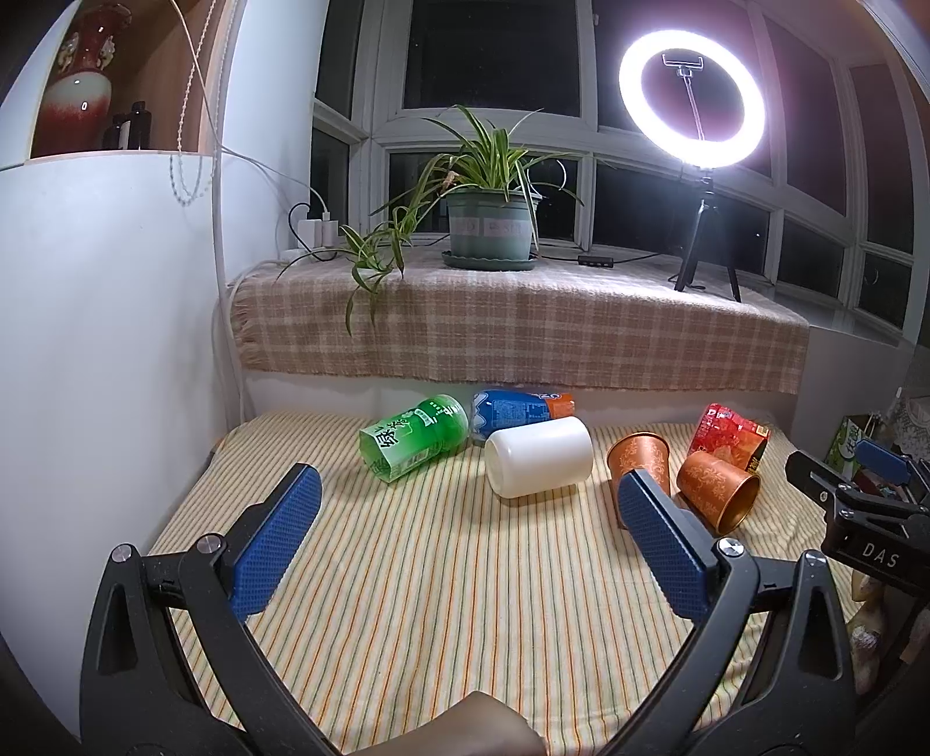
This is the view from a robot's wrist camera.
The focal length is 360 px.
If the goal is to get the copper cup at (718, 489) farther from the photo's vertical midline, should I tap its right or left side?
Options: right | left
left
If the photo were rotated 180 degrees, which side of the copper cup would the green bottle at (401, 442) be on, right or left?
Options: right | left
right
